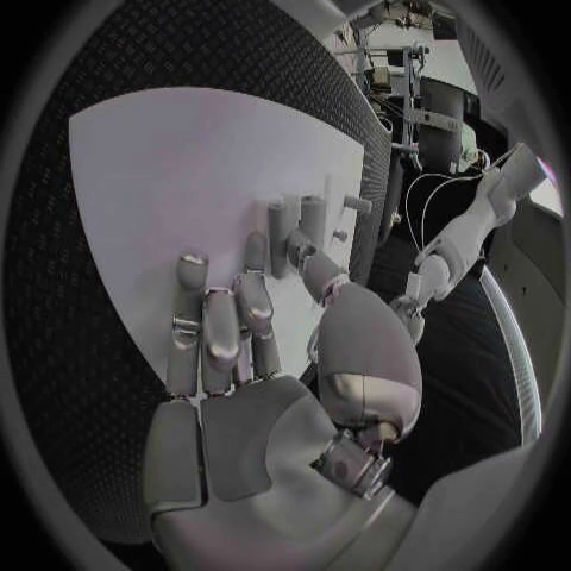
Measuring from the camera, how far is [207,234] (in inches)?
3.93

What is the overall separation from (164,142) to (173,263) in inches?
2.31

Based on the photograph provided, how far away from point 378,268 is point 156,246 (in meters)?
2.025

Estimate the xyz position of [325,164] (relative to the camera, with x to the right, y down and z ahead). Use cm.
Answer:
(5.4, -11.8, 17.1)

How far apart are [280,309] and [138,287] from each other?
0.148 metres

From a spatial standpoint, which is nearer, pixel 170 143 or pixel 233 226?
pixel 170 143

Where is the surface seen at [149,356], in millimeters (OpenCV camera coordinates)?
(-94, 41, 86)

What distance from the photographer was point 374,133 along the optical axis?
0.938ft

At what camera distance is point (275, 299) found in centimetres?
17.9

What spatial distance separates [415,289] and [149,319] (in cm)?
45.7

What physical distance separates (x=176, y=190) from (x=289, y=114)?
0.111 meters

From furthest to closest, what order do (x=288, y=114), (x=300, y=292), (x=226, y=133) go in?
(x=300, y=292) → (x=288, y=114) → (x=226, y=133)

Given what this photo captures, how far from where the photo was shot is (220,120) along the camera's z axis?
0.255 ft

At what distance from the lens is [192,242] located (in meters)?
0.093

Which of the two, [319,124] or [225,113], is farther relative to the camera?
[319,124]

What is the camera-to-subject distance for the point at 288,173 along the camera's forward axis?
13.4 centimetres

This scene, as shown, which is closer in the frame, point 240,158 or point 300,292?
point 240,158

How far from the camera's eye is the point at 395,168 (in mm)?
974

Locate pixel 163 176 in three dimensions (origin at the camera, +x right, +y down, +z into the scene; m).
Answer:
(-0.066, -0.048, 0.067)

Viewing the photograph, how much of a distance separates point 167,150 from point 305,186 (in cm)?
13.1

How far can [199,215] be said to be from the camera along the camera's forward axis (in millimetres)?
91

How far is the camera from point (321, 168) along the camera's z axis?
168mm

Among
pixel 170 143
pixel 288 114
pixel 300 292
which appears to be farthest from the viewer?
pixel 300 292
